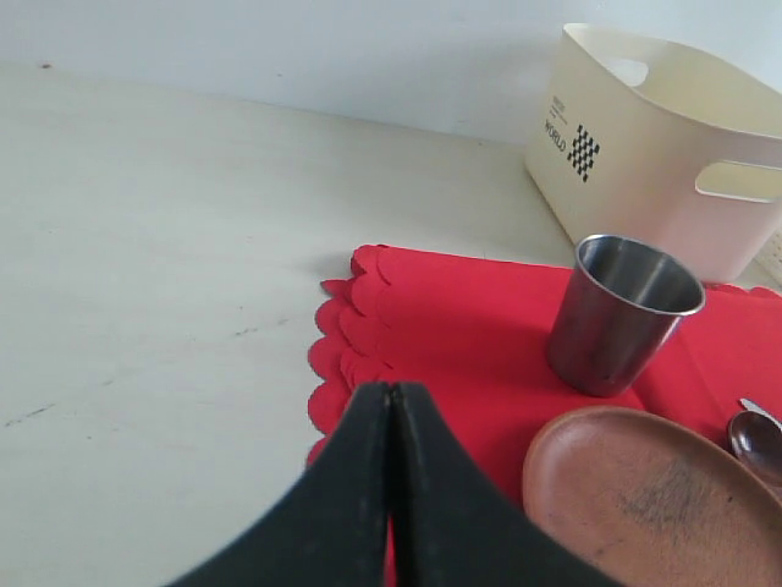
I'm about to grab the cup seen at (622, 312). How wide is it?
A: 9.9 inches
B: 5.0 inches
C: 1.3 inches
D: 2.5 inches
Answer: D: 2.5 inches
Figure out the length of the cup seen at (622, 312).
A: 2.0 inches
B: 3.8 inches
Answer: B: 3.8 inches
